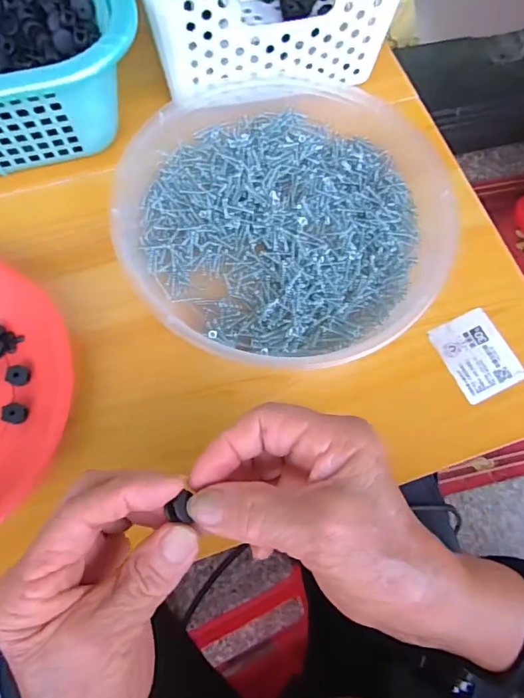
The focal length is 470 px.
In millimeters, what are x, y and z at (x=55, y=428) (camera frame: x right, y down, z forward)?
(-123, 47, 278)

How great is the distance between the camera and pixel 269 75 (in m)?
0.368

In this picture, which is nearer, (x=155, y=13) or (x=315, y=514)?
(x=315, y=514)

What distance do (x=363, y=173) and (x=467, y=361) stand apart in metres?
0.164

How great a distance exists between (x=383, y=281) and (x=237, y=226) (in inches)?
4.44

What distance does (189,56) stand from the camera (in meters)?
0.342

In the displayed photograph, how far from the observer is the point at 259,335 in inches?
12.38

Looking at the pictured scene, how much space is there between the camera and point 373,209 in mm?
354

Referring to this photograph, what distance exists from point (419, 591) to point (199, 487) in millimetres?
98

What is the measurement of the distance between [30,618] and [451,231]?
0.320 metres

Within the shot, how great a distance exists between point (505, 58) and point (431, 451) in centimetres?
106.7

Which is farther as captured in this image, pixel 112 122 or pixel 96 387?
pixel 112 122

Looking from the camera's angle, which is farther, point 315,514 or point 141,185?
point 141,185

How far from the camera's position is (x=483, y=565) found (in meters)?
0.204

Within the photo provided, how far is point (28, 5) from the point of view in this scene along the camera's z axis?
377 millimetres

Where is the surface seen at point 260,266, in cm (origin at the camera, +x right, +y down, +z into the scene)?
(-0.1, -5.9, 33.6)

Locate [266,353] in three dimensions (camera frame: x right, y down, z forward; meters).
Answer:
(0.003, 0.003, 0.301)

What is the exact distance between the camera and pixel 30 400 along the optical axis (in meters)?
0.307

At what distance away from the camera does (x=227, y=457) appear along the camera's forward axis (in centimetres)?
21.3

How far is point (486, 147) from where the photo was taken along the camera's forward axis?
1.017m

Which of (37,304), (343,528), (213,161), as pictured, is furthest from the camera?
(213,161)

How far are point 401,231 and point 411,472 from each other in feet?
0.571

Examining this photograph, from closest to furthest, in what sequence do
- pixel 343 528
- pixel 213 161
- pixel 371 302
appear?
pixel 343 528, pixel 371 302, pixel 213 161
